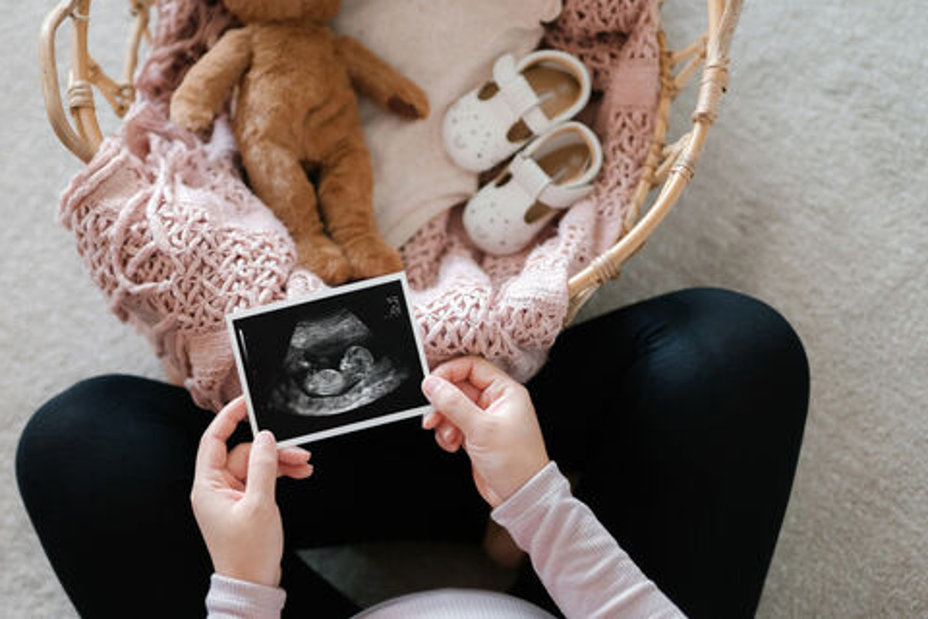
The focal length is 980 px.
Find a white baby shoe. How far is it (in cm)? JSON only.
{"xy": [515, 107], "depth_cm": 68.4}
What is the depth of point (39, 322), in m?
0.773
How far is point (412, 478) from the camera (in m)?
0.608
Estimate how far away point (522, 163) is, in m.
0.677
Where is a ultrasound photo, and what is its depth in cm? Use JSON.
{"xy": [331, 360], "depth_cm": 53.9}
